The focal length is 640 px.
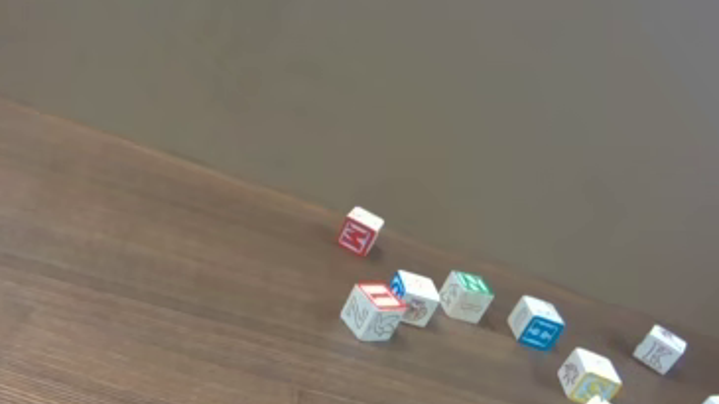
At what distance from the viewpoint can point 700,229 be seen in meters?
0.701

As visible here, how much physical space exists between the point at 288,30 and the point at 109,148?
0.191 metres

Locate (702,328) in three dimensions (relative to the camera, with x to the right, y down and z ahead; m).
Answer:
(0.374, 0.141, 0.757)

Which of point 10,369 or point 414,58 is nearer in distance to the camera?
point 10,369

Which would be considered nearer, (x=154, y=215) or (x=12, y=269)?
(x=12, y=269)

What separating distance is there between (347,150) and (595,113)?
9.07 inches

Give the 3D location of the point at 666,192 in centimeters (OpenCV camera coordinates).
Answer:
(29.7, -0.8, 67.9)

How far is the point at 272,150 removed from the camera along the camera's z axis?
0.620m

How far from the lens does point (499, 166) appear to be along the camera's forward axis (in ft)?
2.133

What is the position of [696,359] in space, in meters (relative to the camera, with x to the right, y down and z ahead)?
(0.336, 0.161, 0.689)

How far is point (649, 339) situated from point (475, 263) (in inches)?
6.65

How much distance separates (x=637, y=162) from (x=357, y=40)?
297mm

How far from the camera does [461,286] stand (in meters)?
0.541

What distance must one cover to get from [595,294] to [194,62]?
0.485 meters

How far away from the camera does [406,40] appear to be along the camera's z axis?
589 millimetres

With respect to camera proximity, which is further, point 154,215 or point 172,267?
point 154,215

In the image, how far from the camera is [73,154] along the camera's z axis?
512mm

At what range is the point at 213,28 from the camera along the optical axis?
22.27 inches

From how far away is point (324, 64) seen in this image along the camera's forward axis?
1.936 feet

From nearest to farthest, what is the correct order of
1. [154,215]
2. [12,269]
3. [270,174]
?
[12,269] < [154,215] < [270,174]

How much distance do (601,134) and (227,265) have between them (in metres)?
0.386

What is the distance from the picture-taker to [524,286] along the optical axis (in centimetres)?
66.7

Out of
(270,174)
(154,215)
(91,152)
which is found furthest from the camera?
(270,174)
